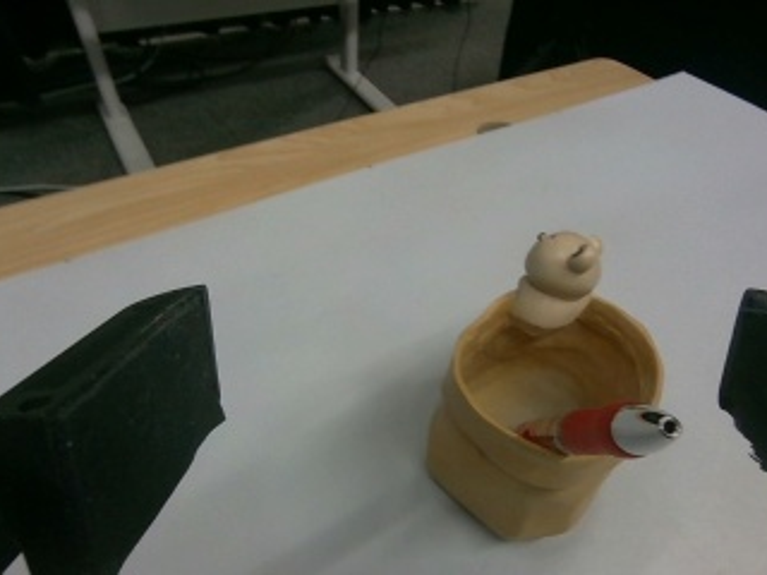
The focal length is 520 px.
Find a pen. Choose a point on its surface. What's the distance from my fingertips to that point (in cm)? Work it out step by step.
Where the fingertips would meet: pixel (463, 323), depth ≈ 11.4 cm
Pen: pixel (626, 430), depth ≈ 11.7 cm
Ahead = object depth − fingertip depth = 11.7 − 11.4 = 0.3 cm
Right of the fingertips ≈ 3.7 cm
Down from the fingertips ≈ 2.5 cm
Straight-line distance = √(ahead² + right² + down²) = √(0.3² + 3.7² + 2.5²) = 4.5 cm
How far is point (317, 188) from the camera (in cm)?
36.5
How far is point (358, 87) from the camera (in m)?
1.736
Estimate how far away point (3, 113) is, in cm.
152.1
